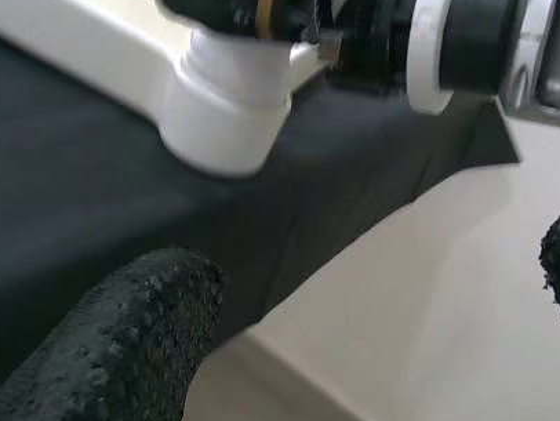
range delta the socket seen at [226, 105] minus the surface at [211, 294] (centimeters):
17
farther object (the surface at [410, 31] | the surface at [188, 94]):
surface at [188, 94]
distance camera to the surface at [240, 187] (centimeters):
29
lens-to-surface at [218, 69] distance (centimeters):
26
estimated 3D distance, the socket seen at [226, 105] to the surface at [211, 294] (centimeters):
18
viewer distance to the surface at [226, 144] (centimeters):
28
the surface at [142, 91] camera distance (centimeters):
30
